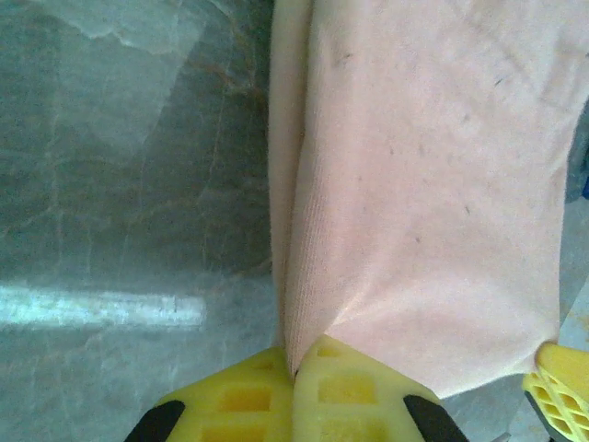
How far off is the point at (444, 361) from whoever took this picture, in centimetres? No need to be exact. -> The point at (444, 361) sits 19 centimetres from the camera.
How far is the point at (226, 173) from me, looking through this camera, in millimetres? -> Along the camera's viewing axis, the point at (226, 173) is 125 millimetres out.
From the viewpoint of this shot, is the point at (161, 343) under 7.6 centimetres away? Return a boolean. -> False
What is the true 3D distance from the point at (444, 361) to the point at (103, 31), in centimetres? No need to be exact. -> The estimated distance from the point at (103, 31) to the point at (444, 361) is 21 centimetres.
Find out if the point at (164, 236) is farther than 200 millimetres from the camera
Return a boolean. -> False
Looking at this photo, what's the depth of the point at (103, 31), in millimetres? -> The estimated depth of the point at (103, 31) from the camera is 90 millimetres.
